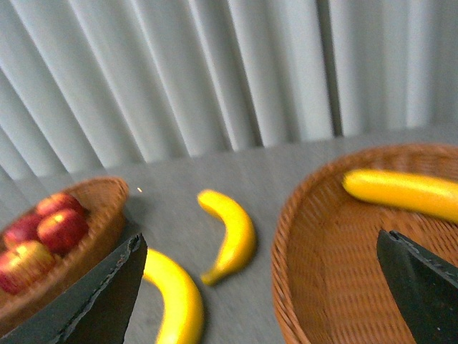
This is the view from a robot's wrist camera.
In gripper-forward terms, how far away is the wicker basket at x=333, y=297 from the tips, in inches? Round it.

Roughly 4 inches.

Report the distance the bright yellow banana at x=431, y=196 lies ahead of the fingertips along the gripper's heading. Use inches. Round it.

7 inches more.

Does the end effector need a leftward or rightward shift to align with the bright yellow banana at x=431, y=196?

Pretty sure it's right.

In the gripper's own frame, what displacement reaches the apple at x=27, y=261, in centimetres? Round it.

It's 29 centimetres left, 23 centimetres down and 20 centimetres forward in the gripper's frame.

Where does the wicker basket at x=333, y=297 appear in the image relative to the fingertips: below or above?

In the image, the wicker basket at x=333, y=297 is below the fingertips.

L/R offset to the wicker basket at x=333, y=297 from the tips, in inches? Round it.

4 inches right, roughly.

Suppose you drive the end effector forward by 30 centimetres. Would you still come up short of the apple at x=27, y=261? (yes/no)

no

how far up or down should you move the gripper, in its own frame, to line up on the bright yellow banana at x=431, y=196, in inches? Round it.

It's 4 inches down in the gripper's frame.

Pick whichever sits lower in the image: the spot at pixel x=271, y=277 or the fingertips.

In the image, the spot at pixel x=271, y=277 appears lower than the fingertips.

